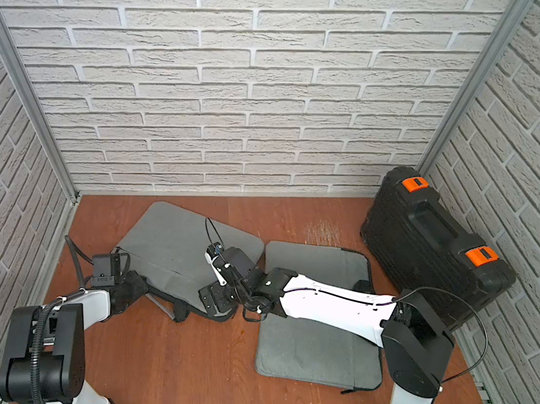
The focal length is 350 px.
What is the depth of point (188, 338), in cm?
90.8
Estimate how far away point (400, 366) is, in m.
0.479
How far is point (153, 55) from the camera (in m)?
0.903
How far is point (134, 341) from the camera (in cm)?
90.6
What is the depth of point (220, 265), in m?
0.673
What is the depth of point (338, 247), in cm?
108.2
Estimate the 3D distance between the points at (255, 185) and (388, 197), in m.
0.460
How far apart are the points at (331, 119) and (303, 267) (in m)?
0.449
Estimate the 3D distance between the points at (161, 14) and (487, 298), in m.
0.952
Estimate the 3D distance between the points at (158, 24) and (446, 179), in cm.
93.0
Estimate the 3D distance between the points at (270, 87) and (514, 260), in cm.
73.1
